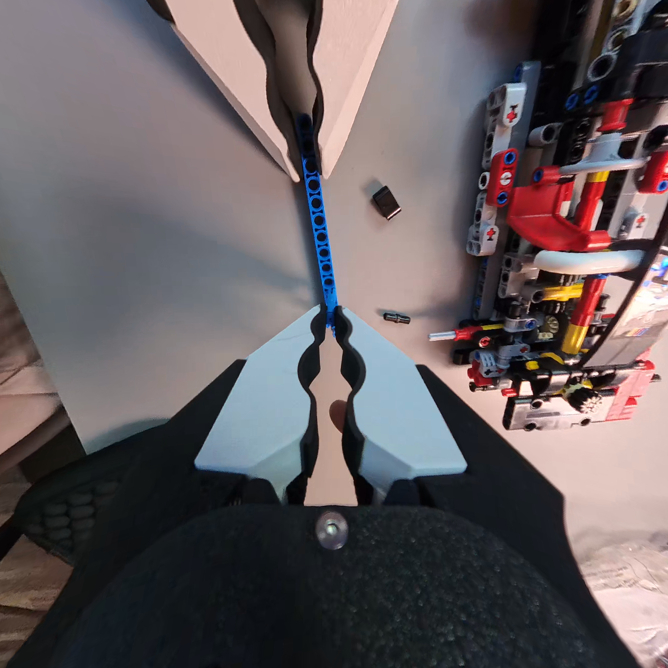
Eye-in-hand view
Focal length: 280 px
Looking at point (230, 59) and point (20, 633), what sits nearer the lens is point (230, 59).
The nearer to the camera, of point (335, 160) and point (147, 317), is point (335, 160).
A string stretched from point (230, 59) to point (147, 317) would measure 131 millimetres.
